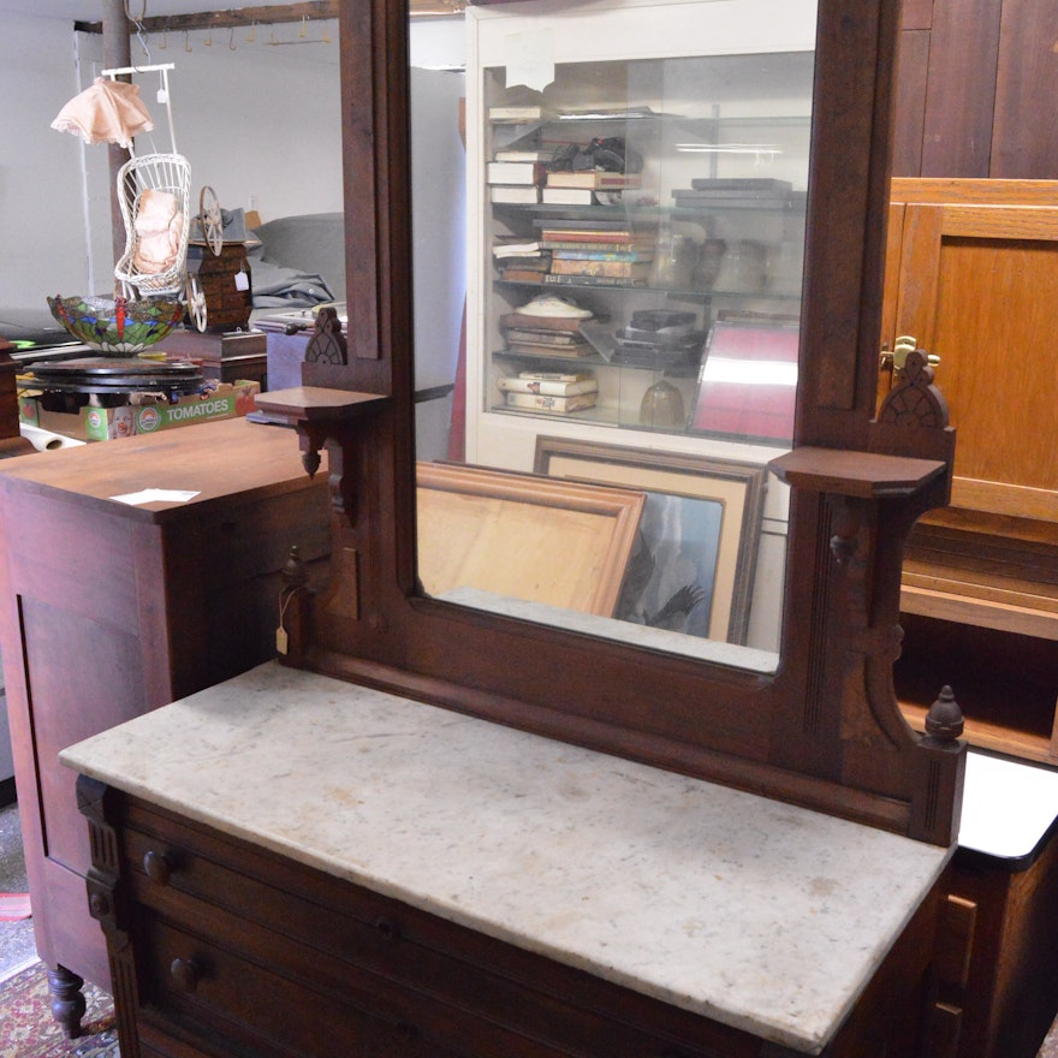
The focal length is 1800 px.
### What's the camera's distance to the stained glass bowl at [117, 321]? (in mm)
3711 millimeters

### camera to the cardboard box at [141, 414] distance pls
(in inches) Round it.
134 inches

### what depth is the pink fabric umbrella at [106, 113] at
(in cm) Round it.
482 centimeters

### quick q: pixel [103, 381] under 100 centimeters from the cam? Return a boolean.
False

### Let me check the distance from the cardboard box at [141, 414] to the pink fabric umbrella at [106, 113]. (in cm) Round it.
173 centimeters

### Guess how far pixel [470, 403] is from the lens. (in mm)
2570 millimeters

